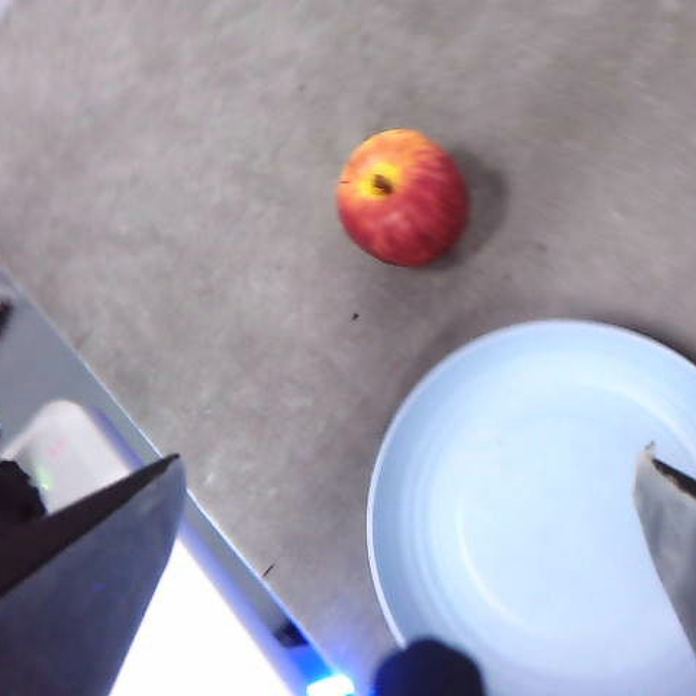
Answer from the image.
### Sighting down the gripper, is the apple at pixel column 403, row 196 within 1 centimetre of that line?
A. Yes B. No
B.

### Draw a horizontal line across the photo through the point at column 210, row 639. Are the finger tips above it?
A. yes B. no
A.

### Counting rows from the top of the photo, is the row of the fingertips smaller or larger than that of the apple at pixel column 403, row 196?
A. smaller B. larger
B.

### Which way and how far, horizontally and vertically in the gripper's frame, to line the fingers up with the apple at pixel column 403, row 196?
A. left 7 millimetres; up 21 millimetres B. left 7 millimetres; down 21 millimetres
A.

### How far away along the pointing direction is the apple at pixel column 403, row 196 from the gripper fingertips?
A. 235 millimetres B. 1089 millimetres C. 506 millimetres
A.

